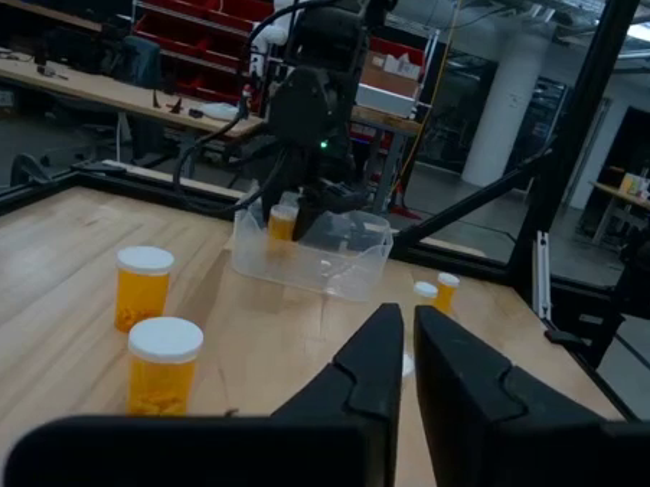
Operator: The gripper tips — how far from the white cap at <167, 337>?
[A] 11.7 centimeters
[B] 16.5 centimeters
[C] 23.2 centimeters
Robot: [C]
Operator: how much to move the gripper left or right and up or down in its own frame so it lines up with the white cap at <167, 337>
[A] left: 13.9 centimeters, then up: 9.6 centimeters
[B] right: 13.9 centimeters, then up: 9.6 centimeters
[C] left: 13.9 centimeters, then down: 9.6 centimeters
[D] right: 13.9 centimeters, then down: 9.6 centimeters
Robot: [C]
